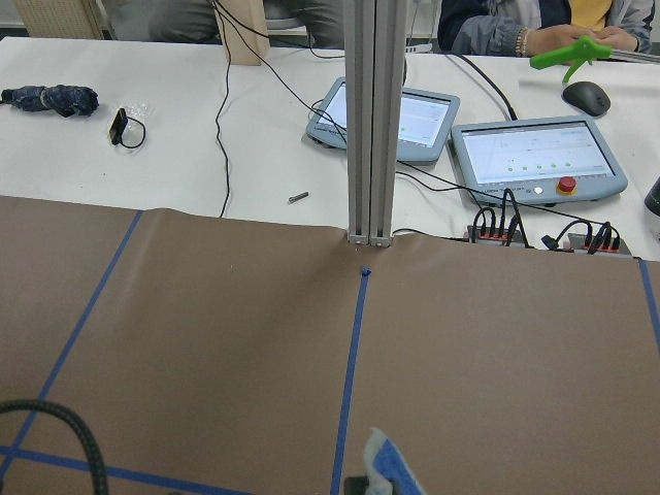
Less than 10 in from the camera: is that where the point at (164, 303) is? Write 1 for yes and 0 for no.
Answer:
0
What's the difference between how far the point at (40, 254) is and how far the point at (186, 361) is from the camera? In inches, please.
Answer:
5.0 in.
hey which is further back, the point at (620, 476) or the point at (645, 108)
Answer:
The point at (645, 108).
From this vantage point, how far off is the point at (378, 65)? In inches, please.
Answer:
19.7 in.
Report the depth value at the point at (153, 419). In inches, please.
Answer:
23.7 in.
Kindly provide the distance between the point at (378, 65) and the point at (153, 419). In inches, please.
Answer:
19.8 in.
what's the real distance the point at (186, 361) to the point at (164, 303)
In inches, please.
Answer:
4.1 in.
